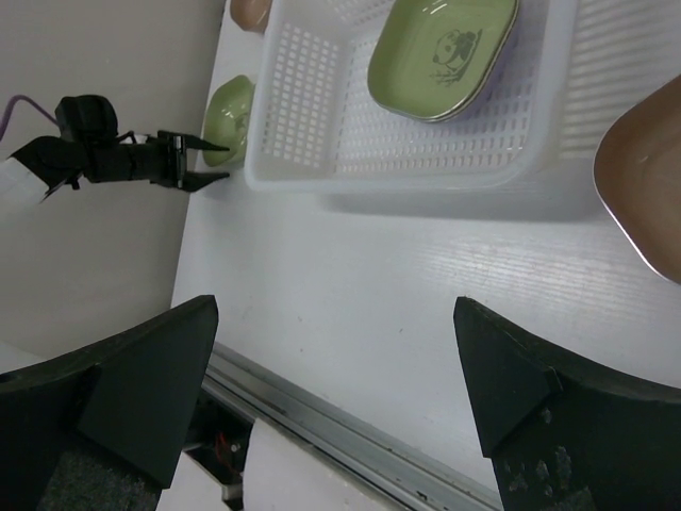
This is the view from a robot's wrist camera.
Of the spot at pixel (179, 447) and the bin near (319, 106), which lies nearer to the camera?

the spot at pixel (179, 447)

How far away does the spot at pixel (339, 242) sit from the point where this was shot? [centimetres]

51.7 centimetres

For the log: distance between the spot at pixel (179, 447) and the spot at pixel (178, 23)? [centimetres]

93.1 centimetres

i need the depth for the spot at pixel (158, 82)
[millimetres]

819 millimetres

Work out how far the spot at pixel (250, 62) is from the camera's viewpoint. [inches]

28.7 inches

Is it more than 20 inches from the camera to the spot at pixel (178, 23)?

yes

